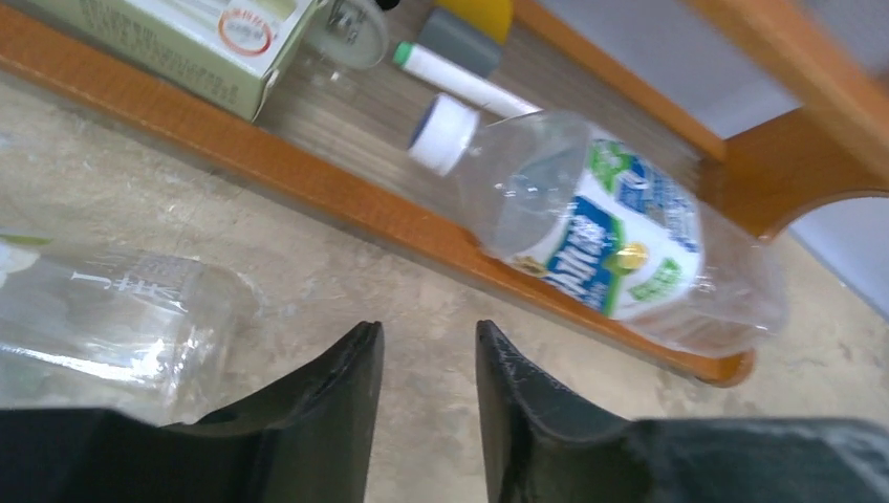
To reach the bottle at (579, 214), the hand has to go right.
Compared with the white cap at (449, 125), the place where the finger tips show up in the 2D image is lower.
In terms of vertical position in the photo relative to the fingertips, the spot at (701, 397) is further down.
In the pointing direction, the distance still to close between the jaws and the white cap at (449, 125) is 77mm.
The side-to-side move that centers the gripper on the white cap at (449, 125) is 7mm right.
